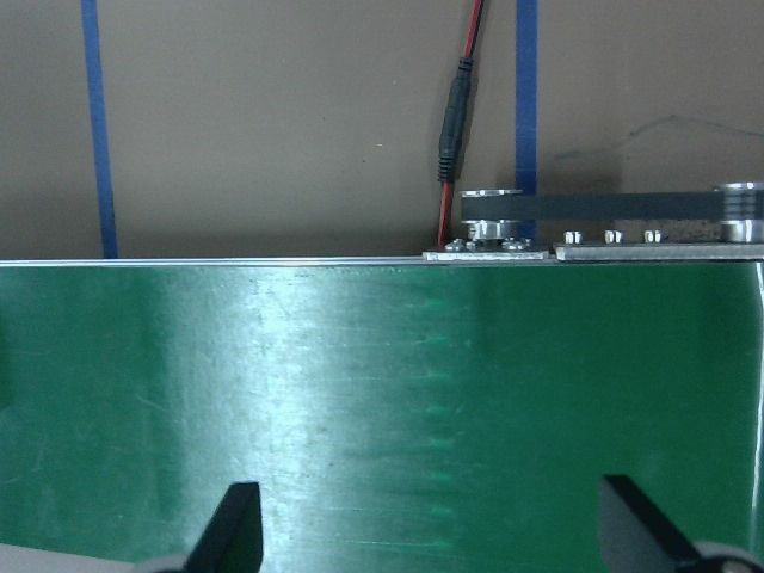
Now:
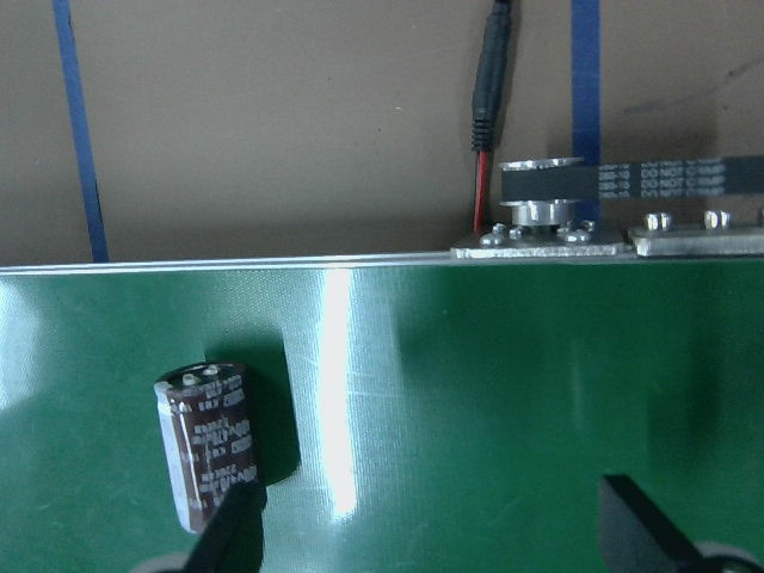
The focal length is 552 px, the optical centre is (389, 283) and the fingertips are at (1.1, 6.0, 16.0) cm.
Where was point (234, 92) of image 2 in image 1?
[241, 124]
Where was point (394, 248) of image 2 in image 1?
[377, 253]
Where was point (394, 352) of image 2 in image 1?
[375, 338]
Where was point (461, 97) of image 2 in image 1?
[430, 139]
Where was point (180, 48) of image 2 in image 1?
[196, 85]
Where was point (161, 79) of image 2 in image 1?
[178, 109]
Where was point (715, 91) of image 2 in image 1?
[621, 145]
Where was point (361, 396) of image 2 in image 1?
[346, 378]
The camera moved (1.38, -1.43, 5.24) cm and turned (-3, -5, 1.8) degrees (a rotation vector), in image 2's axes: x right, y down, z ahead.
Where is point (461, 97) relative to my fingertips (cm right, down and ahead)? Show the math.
Match in image 1: (430, 139)
Lens distortion: small
Without the rotation = (430, 139) rotated by (3, 5, -1.8) degrees = (475, 104)
Parallax in x = 475 - 461 = 14 px
Pixels from centre = 475 - 389 = 86 px
Depth = (focal length · move right - pixels from centre · move ahead) / parallax = (552 · 1.38 - 86 · 5.24) / 14 = (761.76 - 450.64) / 14 = 311.12 / 14 = 22.2 cm
Right of the camera = (x - centre x) · depth / focal length = (461 - 389) · 22.2 / 552 = 2.9 cm
Down from the camera = (y - centre y) · depth / focal length = (97 - 283) · 22.2 / 552 = -7.5 cm
From the fingertips = (right, down, depth) - fingertips = (2.9, -7.5, 22.2) - (1.1, 6.0, 16.0) = (1.8, -13.5, 6.2) cm
Between the fingers? no
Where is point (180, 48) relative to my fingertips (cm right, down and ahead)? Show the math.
Match in image 1: (196, 85)
Lens distortion: small
Without the rotation = (196, 85) rotated by (3, 5, -1.8) degrees = (239, 63)
Parallax in x = 239 - 180 = 59 px
Pixels from centre = 239 - 389 = -150 px
Depth = (focal length · move right - pixels from centre · move ahead) / parallax = (552 · 1.38 - (-150) · 5.24) / 59 = (761.76 - (-786)) / 59 = 1547.76 / 59 = 26.2 cm
Right of the camera = (x - centre x) · depth / focal length = (180 - 389) · 26.2 / 552 = -9.9 cm
Down from the camera = (y - centre y) · depth / focal length = (48 - 283) · 26.2 / 552 = -11.2 cm
From the fingertips = (right, down, depth) - fingertips = (-9.9, -11.2, 26.2) - (1.1, 6.0, 16.0) = (-11.0, -17.2, 10.2) cm
Between the fingers? no
